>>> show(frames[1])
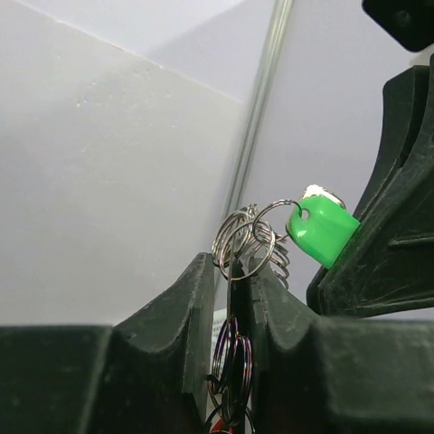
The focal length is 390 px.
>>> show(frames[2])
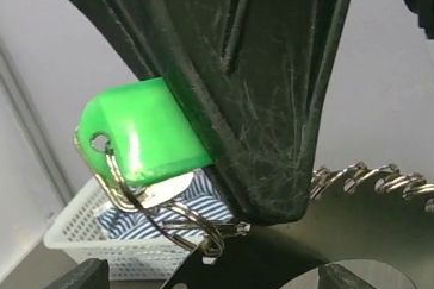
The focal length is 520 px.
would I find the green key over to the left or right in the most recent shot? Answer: Left.
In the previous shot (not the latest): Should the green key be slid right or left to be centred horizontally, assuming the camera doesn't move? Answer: Left.
